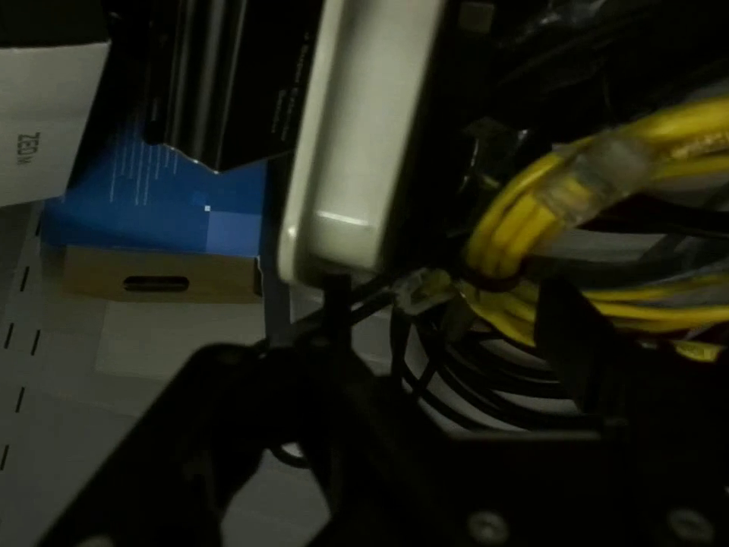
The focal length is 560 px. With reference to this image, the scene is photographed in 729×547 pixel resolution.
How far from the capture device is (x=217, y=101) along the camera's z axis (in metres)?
0.192

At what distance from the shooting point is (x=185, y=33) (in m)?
0.186

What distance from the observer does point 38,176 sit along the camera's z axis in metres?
0.240

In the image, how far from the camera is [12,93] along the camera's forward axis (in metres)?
0.171

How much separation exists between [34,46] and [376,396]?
14.0 centimetres

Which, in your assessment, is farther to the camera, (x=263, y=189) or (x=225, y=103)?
(x=263, y=189)

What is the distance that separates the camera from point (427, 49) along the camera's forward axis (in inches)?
3.79

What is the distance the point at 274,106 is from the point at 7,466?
309 millimetres

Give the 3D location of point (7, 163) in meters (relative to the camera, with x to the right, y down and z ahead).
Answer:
(-0.140, -0.043, 0.215)

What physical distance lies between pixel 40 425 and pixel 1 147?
0.746ft

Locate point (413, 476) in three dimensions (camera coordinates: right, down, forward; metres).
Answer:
(0.007, 0.027, 0.075)

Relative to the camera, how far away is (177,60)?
0.627ft

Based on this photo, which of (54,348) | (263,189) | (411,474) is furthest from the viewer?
(54,348)

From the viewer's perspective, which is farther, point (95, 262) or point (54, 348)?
point (54, 348)

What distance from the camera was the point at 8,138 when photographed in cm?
19.7

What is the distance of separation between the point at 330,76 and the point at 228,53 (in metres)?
0.104

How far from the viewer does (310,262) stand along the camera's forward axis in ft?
0.375
